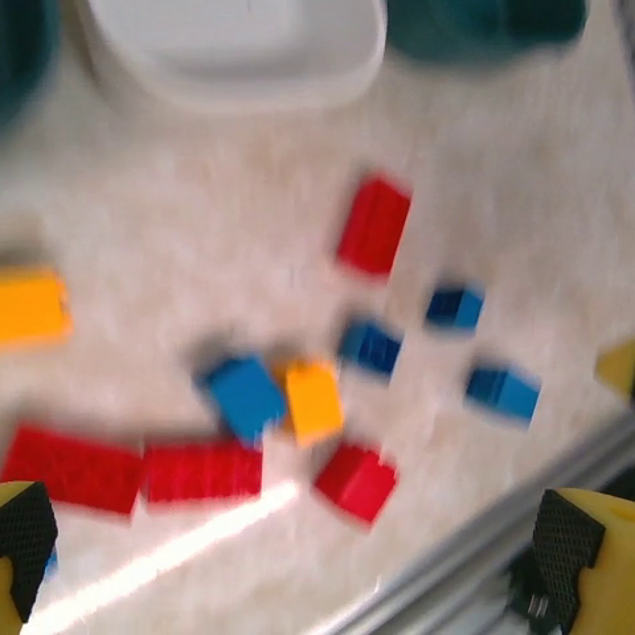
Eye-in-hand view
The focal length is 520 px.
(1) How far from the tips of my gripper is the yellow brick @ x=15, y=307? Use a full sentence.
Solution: The yellow brick @ x=15, y=307 is located 188 mm from the end effector's fingertips.
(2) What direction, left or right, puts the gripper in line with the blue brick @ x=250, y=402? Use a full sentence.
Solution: Relative to the gripper, the blue brick @ x=250, y=402 is on the left.
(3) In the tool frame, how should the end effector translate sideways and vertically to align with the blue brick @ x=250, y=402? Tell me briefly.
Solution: Go 23 mm left and 91 mm down.
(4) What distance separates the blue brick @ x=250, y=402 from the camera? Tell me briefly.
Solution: The camera depth at the blue brick @ x=250, y=402 is 281 mm.
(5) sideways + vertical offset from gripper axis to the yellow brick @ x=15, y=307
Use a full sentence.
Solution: It's 124 mm left and 23 mm down in the gripper's frame.
